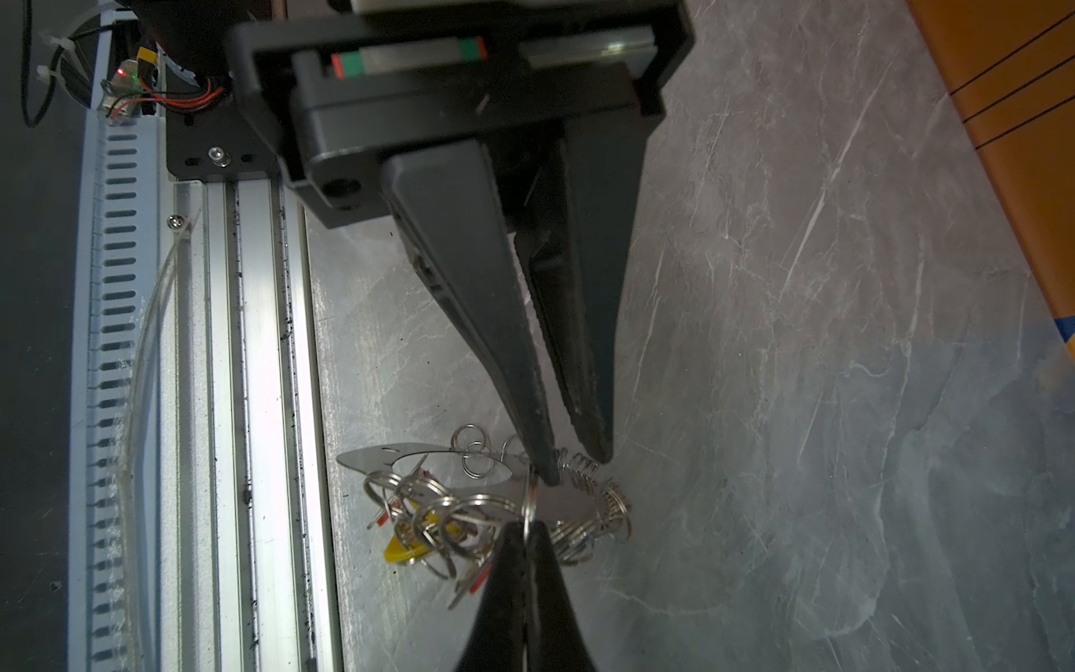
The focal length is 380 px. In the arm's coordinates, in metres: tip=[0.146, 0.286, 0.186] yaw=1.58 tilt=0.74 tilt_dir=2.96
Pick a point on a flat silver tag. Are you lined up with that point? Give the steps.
Flat silver tag: pixel (373, 460)
Going straight down, the gripper lands at: (477, 471)
Gap right in the picture ≈ -0.068 m
Gap up in the picture ≈ 0.008 m
Picture right, in the arm's axes = (cos(yaw), sin(yaw)) = (cos(1.58), sin(1.58)) = (-0.009, 1.000)
Picture up, in the arm's axes = (-sin(yaw), cos(yaw)) = (-1.000, -0.009)
Move = gap right × picture right + gap up × picture up = -0.068 × (-0.009, 1.000) + 0.008 × (-1.000, -0.009) = (-0.007, -0.068) m
Goal = tip + move = (0.146, 0.286) + (-0.007, -0.068) = (0.139, 0.218) m
Distance to move = √((-0.007)² + (-0.068)²) = 0.068 m
Lined up (within 0.02 m)? 0.068 ≥ 0.02, so no
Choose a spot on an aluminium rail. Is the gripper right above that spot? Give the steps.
Aluminium rail: pixel (261, 348)
Going straight down, the gripper lands at: (477, 471)
Gap right in the picture ≈ -0.146 m
Gap up in the picture ≈ 0.076 m
Picture right, in the arm's axes = (cos(yaw), sin(yaw)) = (cos(1.58), sin(1.58)) = (-0.009, 1.000)
Picture up, in the arm's axes = (-sin(yaw), cos(yaw)) = (-1.000, -0.009)
Move = gap right × picture right + gap up × picture up = -0.146 × (-0.009, 1.000) + 0.076 × (-1.000, -0.009) = (-0.075, -0.147) m
Goal = tip + move = (0.146, 0.286) + (-0.075, -0.147) = (0.071, 0.139) m
Distance to move = √((-0.075)² + (-0.147)²) = 0.165 m
Lined up (within 0.02 m)? 0.165 ≥ 0.02, so no
